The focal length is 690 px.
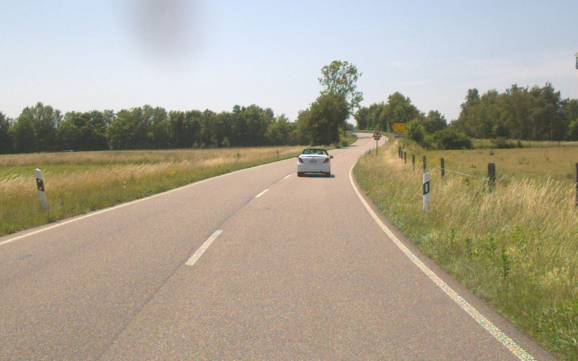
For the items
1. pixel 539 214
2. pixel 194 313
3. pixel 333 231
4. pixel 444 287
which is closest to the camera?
pixel 194 313

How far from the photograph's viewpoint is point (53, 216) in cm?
1405

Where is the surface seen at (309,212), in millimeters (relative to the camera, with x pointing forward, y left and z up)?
(16518, -494, -719)

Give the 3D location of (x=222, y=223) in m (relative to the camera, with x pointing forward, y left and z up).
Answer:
(14.06, 1.35, -0.83)

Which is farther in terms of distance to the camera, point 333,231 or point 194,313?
point 333,231

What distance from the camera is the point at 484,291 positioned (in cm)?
761

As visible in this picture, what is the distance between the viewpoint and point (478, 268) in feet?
27.1

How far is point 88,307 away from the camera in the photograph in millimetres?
6659

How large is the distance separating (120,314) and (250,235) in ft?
19.1

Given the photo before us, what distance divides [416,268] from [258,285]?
231cm

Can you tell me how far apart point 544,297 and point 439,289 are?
4.97 feet

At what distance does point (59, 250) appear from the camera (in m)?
10.2

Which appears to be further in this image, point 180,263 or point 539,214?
point 539,214

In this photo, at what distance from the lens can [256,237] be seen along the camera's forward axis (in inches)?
467

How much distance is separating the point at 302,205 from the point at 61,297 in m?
11.4

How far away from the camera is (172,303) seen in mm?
6895

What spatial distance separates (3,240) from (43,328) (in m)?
5.94

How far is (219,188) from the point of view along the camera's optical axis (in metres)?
25.3

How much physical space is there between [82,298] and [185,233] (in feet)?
17.4

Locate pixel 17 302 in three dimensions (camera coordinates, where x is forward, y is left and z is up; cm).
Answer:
(677, 265, -114)

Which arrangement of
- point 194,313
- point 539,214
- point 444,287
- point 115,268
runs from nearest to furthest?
point 194,313, point 444,287, point 115,268, point 539,214

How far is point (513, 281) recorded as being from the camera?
7.37 meters

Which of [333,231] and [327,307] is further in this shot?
[333,231]
